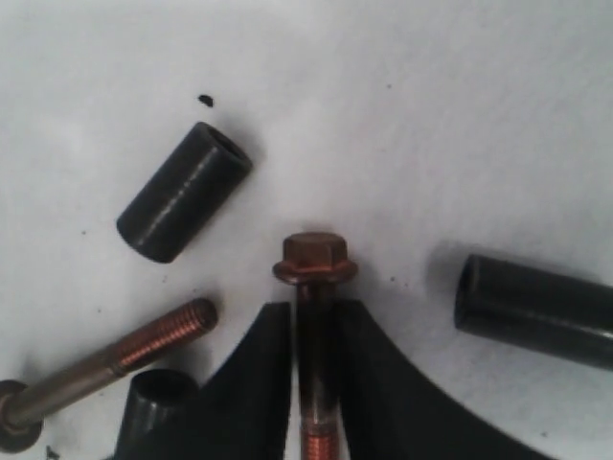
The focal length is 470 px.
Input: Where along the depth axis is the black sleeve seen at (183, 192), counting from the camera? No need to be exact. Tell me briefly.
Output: Depth: 11 centimetres.
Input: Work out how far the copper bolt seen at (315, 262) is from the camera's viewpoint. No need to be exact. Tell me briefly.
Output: Maybe 10 centimetres.
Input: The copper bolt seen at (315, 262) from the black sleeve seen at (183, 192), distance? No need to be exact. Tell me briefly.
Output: About 3 centimetres, straight-line.
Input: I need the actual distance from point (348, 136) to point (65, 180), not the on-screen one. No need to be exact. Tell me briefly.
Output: My estimate is 8 centimetres.
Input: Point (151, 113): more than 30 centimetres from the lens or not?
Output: No.
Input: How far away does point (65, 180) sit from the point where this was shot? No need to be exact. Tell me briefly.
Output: Looks like 13 centimetres.
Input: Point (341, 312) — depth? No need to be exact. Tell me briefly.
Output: It's 11 centimetres away.
